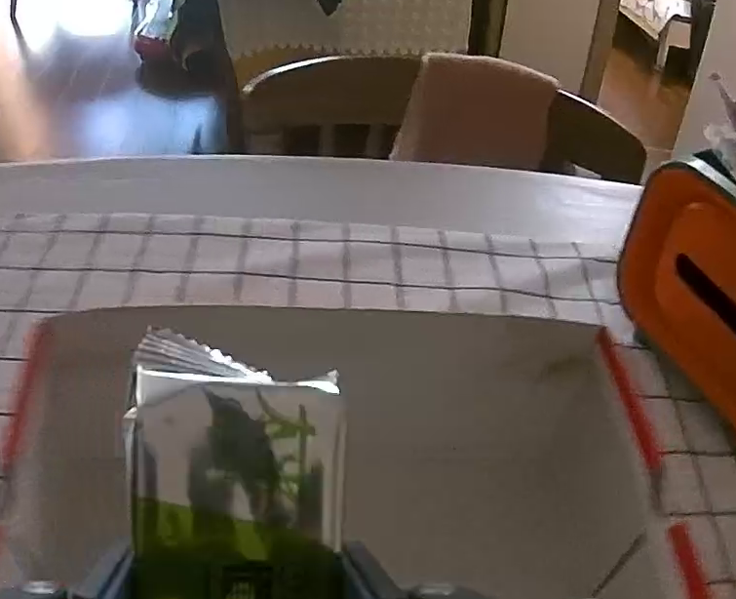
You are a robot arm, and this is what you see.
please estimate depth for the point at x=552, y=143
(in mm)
797 mm
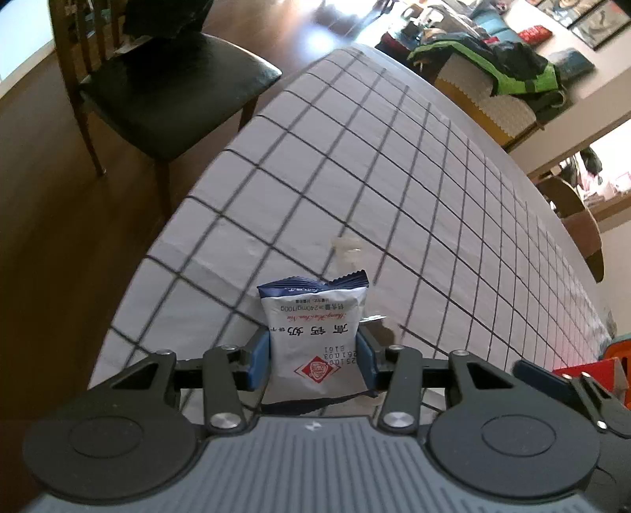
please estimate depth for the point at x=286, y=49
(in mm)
1518 mm
